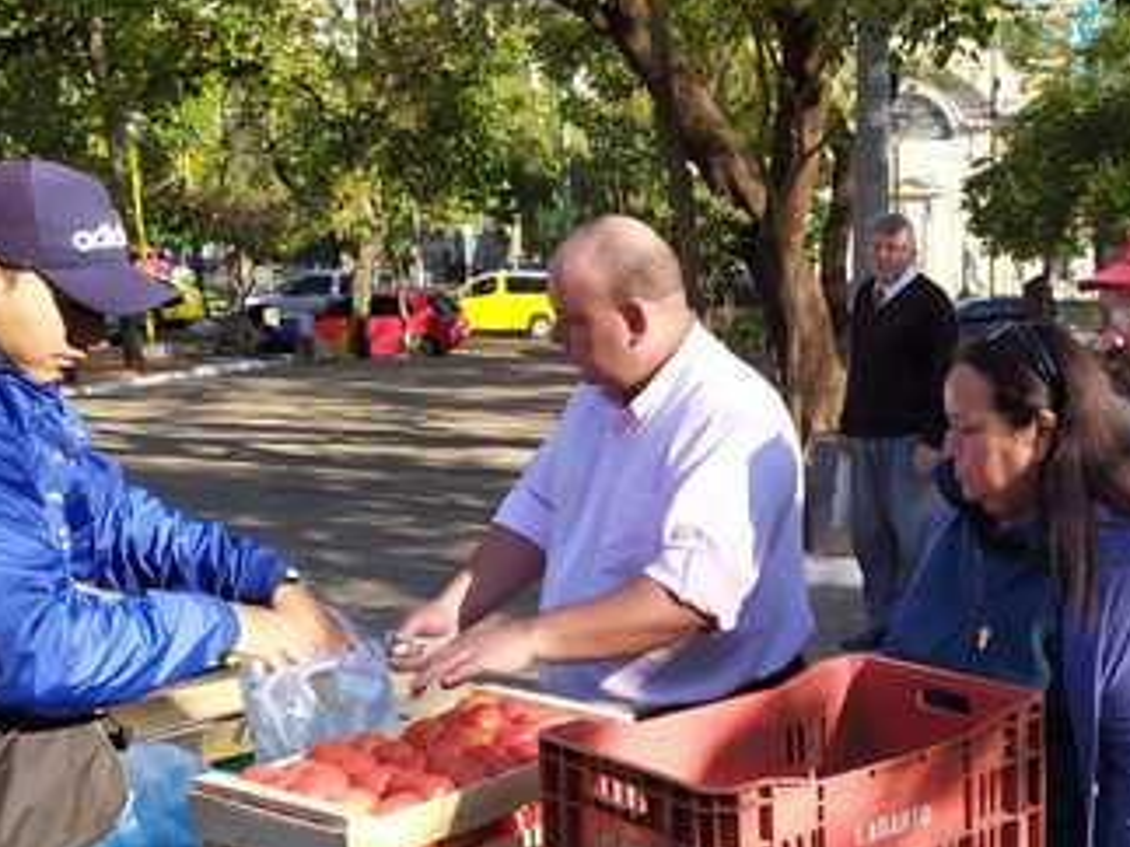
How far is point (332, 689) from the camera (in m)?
2.83
